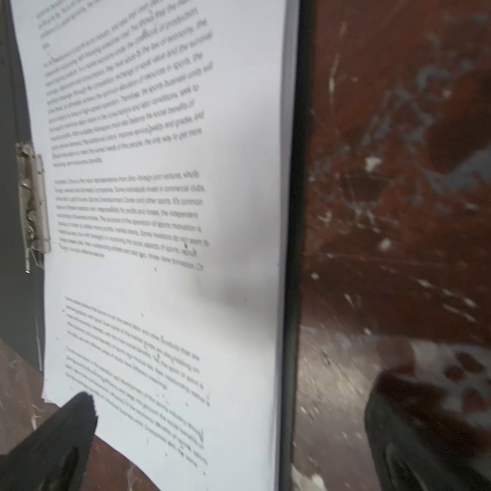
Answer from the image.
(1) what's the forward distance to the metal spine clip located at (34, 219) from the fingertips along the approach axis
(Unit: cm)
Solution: 15.5
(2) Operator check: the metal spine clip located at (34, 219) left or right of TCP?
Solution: left
